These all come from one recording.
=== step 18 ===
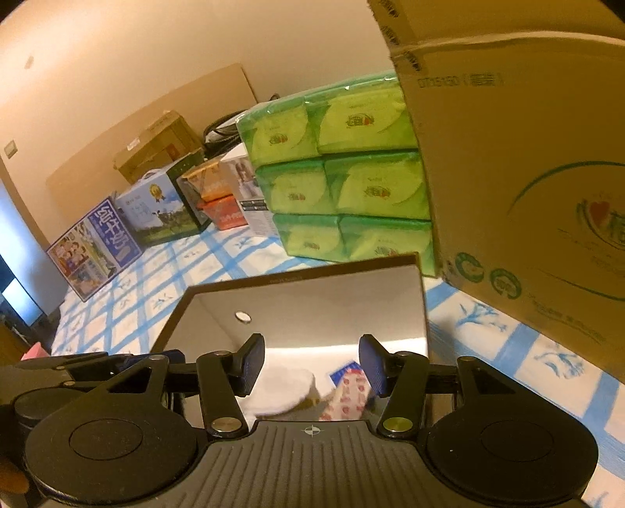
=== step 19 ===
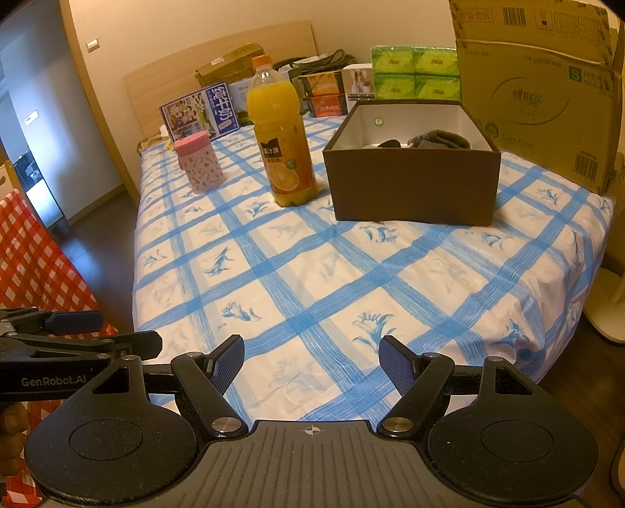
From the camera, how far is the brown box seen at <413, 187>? approximately 371 mm
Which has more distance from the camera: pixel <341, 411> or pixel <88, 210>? pixel <88, 210>
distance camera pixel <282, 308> approximately 342 mm
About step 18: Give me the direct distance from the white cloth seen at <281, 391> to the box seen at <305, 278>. approximately 121 mm
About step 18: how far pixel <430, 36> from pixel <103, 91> approximately 1740 mm
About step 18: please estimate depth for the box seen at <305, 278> approximately 264 mm
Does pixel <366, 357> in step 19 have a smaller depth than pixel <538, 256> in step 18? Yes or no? no
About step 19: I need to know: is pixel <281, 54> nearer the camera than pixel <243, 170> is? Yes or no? no
